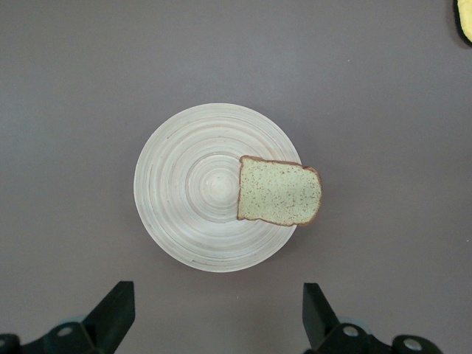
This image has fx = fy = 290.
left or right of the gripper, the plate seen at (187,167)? left
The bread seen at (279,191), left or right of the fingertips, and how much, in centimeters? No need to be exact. right: 8 centimeters
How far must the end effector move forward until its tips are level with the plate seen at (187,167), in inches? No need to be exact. around 14 inches
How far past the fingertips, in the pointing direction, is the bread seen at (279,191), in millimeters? around 324 millimeters
